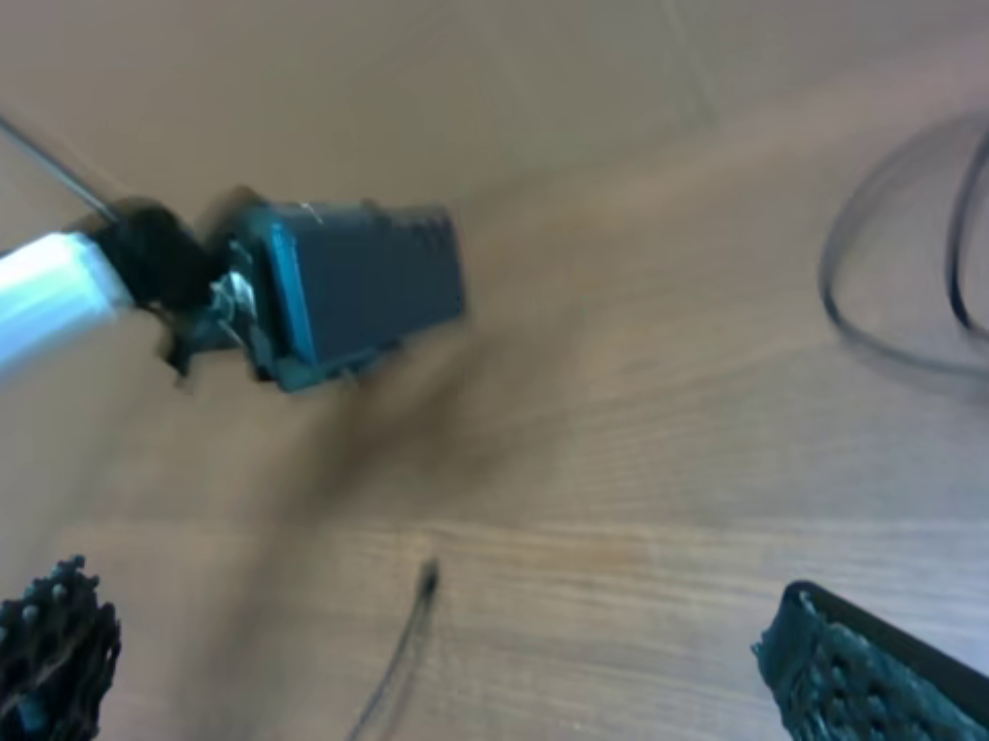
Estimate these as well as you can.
Left or right of the gripper: the charger at (952, 268)? Tell me briefly.
Answer: Easy: right.
how far forward along the approach axis is the charger at (952, 268) relative to the finger tips
Tell me briefly.
Answer: Approximately 29.0 centimeters.
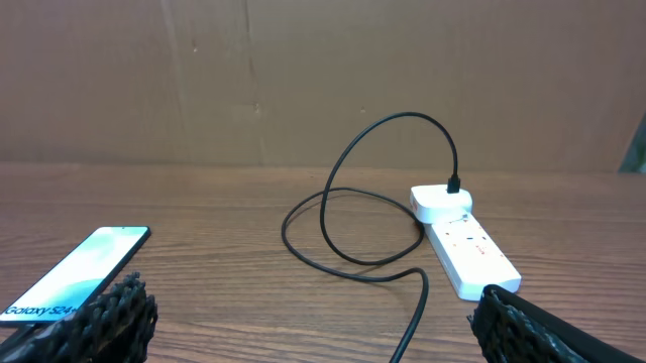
Left or right of the gripper: the socket at (464, 247)? Tell me briefly.
Answer: Easy: right.
how far forward along the approach axis is the socket at (464, 247) relative to the finger tips
Tell me briefly.
Answer: Approximately 22.5 centimeters.
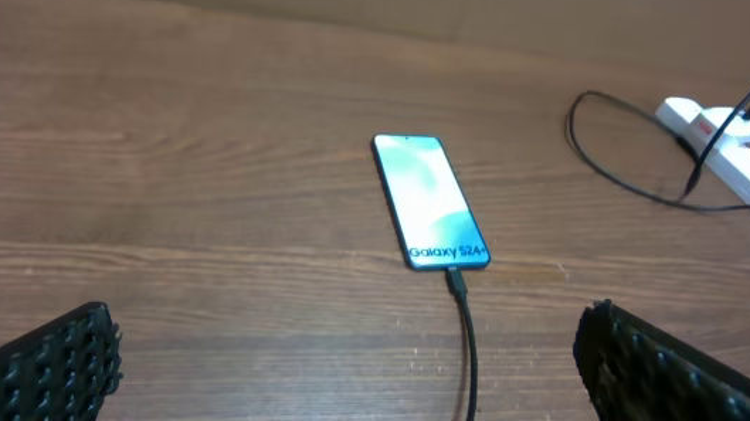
Left or right of the gripper: the charger at (457, 282)? Tell me briefly.
Answer: Easy: right.
how far forward along the approach axis is the phone at (430, 200) relative to the finger tips
Tell me briefly.
Answer: Approximately 29.3 centimeters.
